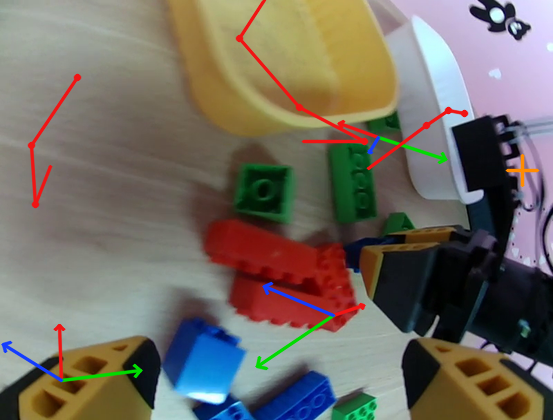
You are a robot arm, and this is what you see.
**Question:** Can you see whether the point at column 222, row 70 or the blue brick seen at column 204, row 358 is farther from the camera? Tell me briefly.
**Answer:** The blue brick seen at column 204, row 358, by depth.

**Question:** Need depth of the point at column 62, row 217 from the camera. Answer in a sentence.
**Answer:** It's 12.4 cm away.

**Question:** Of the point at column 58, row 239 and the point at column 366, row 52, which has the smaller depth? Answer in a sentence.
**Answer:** The point at column 58, row 239 is the nearer one.

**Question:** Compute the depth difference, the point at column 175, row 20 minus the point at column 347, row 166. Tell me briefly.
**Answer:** -6.7 cm, approximately.

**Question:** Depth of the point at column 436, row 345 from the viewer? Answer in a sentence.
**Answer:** Its depth is about 8.0 cm.

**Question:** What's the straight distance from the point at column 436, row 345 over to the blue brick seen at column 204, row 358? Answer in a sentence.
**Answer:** That's roughly 11.3 cm.

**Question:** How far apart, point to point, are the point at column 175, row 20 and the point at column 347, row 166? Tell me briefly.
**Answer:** Somewhere around 17.0 cm.

